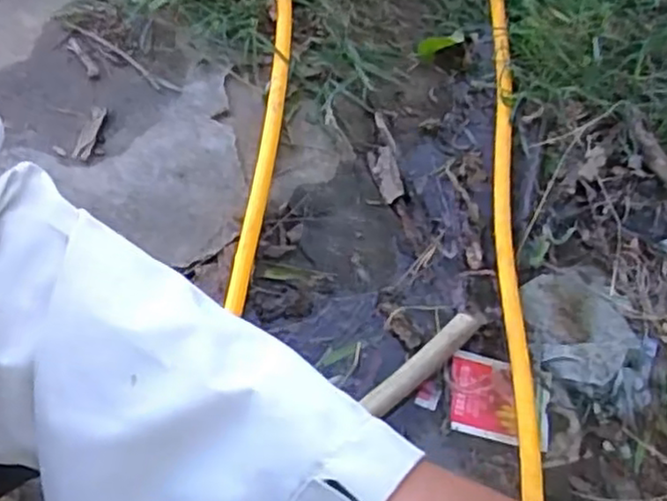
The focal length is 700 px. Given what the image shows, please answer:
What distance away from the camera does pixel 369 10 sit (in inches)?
39.78

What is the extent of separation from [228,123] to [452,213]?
1.011ft

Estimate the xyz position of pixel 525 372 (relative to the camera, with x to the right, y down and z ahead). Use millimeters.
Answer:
(217, 138, 786)

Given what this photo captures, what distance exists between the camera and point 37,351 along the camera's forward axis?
0.899 ft

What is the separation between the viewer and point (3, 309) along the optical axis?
0.278m

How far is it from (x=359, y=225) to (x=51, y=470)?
0.604 m

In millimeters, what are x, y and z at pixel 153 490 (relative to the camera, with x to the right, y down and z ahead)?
(-68, 91, 264)

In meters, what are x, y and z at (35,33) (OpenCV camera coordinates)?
(-0.424, -0.308, 0.991)

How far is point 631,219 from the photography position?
0.896 meters

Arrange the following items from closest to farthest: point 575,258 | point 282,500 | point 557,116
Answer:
point 282,500
point 575,258
point 557,116

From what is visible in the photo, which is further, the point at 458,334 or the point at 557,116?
the point at 557,116

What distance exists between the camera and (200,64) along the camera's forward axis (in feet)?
3.098

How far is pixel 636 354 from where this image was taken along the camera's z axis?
79.2 cm

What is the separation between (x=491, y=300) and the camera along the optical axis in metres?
0.817

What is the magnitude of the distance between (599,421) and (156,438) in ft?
2.061

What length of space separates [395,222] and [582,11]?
1.503 feet

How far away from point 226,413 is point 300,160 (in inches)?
25.07

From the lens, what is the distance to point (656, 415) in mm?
771

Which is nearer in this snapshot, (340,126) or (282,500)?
(282,500)

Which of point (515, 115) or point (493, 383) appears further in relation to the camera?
point (515, 115)

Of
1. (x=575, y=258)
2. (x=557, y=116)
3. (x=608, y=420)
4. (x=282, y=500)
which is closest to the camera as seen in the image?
(x=282, y=500)

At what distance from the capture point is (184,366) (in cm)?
27.6

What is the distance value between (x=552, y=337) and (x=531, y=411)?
0.303 ft
